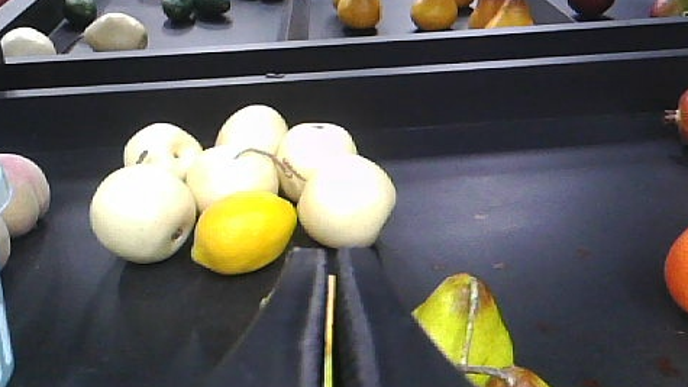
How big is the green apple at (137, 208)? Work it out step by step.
Real size ≈ 8.6 cm
Edges: (106, 177), (178, 248)
Size in pixels = √((178 - 106)² + (248 - 177)²) = 101 px
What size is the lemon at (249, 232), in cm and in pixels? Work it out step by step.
Real size ≈ 8.0 cm
Edges: (194, 232), (291, 232)
Size in pixels = 291 - 194 = 97 px
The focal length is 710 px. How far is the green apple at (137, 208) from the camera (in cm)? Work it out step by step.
Distance from the camera = focal length · real size / size in pixels = 710 · 8.6 / 101 = 60.5 cm
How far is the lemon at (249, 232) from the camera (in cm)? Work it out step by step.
Distance from the camera = focal length · real size / size in pixels = 710 · 8.0 / 97 = 58.6 cm
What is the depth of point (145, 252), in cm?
60.1
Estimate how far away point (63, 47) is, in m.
1.216
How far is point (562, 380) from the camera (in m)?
0.479
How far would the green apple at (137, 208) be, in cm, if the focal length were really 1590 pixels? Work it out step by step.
Distance from the camera = focal length · real size / size in pixels = 1590 · 8.6 / 101 = 135.4 cm
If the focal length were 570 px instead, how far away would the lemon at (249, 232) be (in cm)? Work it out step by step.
Distance from the camera = focal length · real size / size in pixels = 570 · 8.0 / 97 = 47.0 cm
